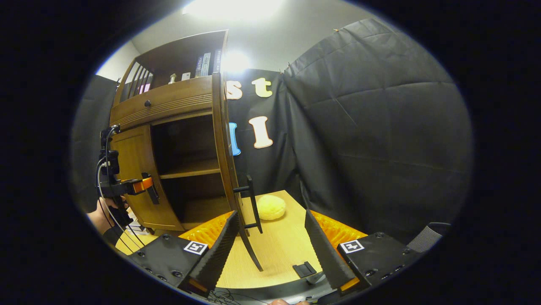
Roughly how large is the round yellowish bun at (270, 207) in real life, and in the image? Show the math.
Physical size ≈ 13.5 cm
Edge pixels: (257, 207), (285, 207)
Apparent size = 285 - 257 = 28 px
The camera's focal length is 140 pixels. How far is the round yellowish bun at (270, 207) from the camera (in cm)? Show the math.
Distance from the camera = focal length × physical size / apparent size = 140 × 13.5 / 28 = 67.5 cm
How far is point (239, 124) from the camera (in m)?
1.08
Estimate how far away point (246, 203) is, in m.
0.84
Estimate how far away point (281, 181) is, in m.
1.16
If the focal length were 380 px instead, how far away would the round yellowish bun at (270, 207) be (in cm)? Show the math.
Distance from the camera = focal length × physical size / apparent size = 380 × 13.5 / 28 = 183.2 cm
